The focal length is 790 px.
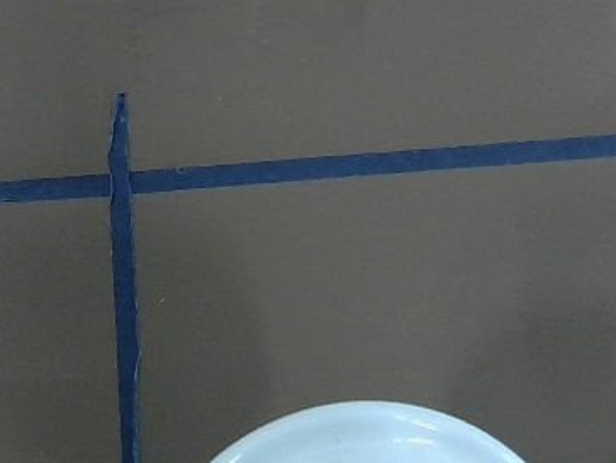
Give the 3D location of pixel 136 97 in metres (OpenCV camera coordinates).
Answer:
(-0.075, -0.058, 0.347)

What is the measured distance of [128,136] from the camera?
34.5 centimetres

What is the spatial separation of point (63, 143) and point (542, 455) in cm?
24.4

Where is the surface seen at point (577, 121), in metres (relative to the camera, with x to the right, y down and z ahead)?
(0.118, -0.048, 0.342)

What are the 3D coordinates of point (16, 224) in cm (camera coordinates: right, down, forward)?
(-12.5, -0.3, 34.1)

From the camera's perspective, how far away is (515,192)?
0.339 metres

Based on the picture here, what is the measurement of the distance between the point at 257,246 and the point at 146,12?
115 millimetres

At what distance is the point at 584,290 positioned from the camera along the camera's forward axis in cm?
33.3

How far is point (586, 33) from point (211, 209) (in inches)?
7.19

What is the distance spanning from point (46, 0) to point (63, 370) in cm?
16.3

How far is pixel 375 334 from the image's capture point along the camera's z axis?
1.092 feet

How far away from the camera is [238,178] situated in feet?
1.122

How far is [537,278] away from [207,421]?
0.152m

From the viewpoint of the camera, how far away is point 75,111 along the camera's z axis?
347 mm

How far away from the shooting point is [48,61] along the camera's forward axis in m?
0.350

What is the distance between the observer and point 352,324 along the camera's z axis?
13.14 inches

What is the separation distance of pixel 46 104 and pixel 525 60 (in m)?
0.210

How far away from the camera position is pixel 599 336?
331 millimetres
